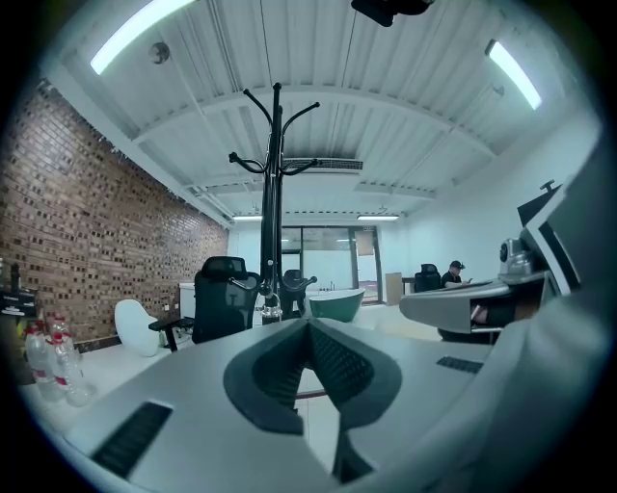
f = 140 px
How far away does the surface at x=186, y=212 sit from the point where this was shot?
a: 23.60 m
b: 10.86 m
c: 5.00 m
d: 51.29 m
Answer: c
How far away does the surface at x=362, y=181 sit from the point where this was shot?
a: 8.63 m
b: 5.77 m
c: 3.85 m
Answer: b
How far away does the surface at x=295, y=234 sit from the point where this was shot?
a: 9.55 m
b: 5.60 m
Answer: a
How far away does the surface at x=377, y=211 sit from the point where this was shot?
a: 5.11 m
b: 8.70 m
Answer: b
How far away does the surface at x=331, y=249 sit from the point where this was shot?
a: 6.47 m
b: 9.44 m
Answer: b
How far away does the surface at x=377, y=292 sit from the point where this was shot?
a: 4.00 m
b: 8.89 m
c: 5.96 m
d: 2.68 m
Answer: b
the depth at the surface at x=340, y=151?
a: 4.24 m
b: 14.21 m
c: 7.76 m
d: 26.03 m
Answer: a
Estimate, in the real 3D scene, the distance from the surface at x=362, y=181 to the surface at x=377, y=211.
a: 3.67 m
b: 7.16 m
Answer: a
